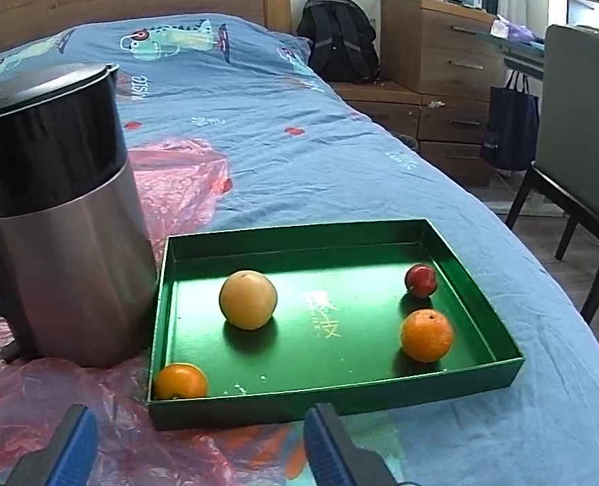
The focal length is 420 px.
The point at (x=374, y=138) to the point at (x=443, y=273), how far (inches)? 19.0 in
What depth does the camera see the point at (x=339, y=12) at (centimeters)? 167.3 cm
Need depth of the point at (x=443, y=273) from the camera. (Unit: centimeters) 43.9 cm
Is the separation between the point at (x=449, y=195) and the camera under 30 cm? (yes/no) no
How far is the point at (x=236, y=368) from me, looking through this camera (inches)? 12.6 in
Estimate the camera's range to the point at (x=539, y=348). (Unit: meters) 0.343 m
